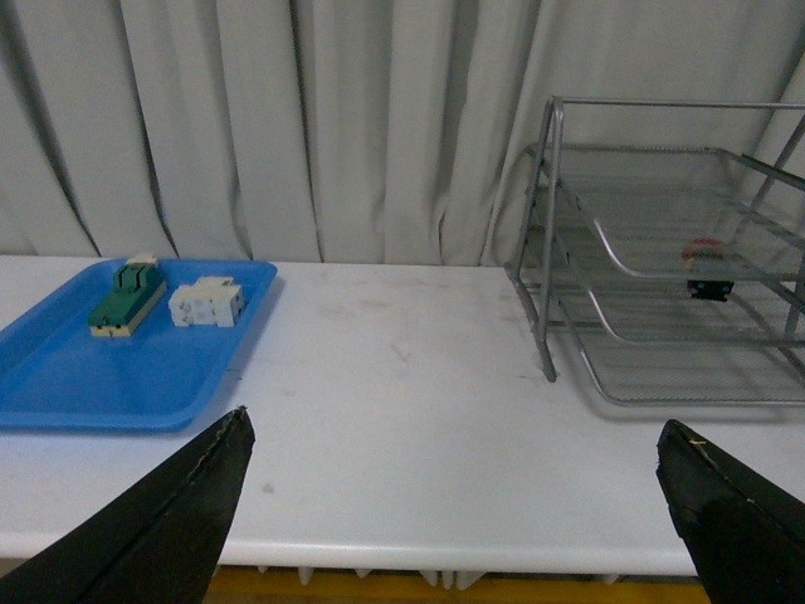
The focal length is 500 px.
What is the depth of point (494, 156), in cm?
65.8
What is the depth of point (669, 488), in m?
0.095
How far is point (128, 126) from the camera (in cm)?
64.1
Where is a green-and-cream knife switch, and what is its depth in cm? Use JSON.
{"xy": [127, 298], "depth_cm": 61.0}
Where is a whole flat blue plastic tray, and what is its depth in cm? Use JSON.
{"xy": [127, 365], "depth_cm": 54.2}
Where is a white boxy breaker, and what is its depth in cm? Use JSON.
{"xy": [204, 303], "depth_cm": 59.6}
